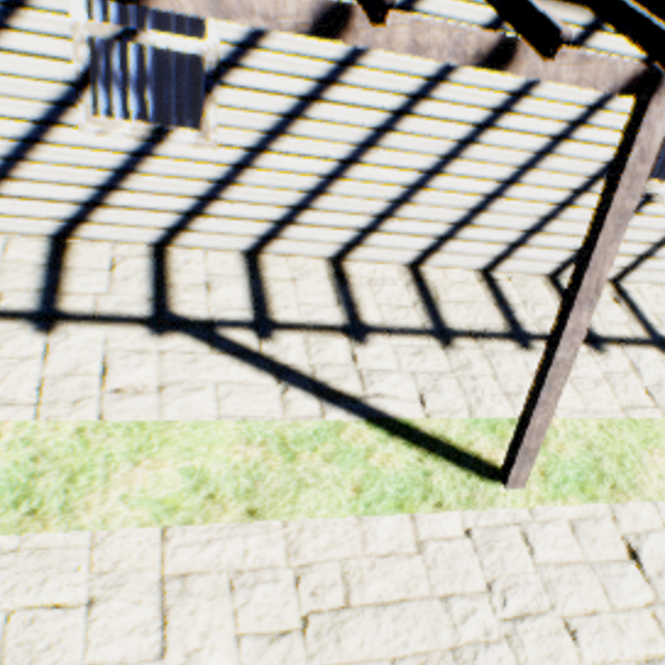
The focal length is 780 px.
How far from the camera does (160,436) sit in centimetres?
569

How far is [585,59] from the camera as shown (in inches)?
154

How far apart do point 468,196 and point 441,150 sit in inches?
22.2

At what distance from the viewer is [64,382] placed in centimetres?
603

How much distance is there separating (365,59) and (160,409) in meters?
3.39

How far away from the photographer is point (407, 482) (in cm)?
557

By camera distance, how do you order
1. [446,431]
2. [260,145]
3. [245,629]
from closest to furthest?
[245,629]
[446,431]
[260,145]

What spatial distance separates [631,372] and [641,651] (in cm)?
327

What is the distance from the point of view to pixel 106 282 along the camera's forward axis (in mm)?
7159

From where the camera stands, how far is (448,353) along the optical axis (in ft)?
23.0

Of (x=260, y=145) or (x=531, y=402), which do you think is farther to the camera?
(x=260, y=145)

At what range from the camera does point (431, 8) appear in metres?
6.83

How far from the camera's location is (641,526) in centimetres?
544

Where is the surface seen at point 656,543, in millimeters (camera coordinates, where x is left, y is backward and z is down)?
(-2386, -5306, 1559)

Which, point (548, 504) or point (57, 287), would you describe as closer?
point (548, 504)

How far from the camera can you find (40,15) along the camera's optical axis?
21.7ft

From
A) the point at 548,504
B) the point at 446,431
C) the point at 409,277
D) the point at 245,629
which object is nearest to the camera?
the point at 245,629

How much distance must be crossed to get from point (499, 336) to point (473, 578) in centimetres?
301

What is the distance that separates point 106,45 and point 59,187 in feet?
3.94

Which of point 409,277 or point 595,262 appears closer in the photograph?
point 595,262

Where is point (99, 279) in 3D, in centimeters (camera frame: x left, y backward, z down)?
(184, -717, -38)

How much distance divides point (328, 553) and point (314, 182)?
3804mm

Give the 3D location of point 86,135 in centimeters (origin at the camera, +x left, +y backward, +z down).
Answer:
(187, -714, -152)
